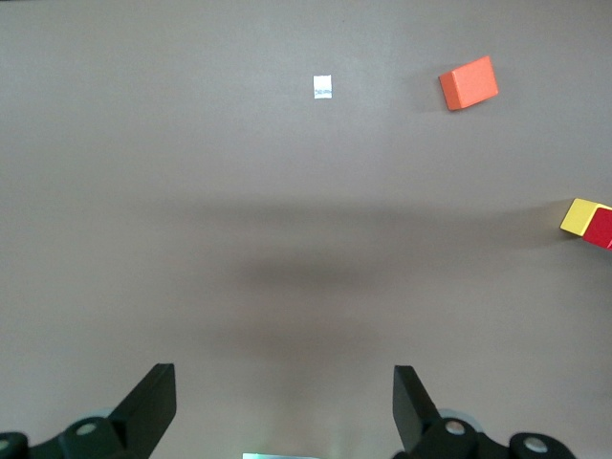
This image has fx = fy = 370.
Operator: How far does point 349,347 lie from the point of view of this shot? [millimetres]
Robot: 619mm
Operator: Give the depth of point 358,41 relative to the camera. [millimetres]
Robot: 491mm
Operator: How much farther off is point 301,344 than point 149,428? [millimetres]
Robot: 492mm
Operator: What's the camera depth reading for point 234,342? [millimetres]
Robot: 618mm
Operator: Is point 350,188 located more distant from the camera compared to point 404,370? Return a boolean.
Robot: true
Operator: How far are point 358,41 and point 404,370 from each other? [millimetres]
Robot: 467mm
